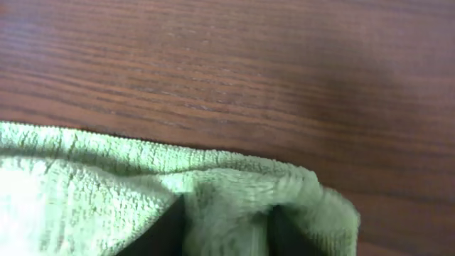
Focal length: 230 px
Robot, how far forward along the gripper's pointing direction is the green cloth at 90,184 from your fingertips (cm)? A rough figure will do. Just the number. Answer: 3
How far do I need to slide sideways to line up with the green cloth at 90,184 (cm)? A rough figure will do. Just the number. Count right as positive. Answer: -7
